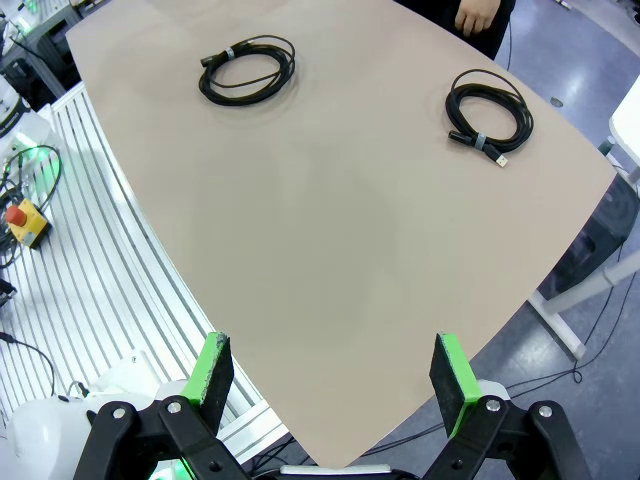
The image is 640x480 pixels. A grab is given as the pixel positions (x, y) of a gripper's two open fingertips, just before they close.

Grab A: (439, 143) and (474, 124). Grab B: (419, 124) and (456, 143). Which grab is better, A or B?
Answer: A

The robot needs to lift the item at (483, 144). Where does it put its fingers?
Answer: [[511, 122], [536, 134]]

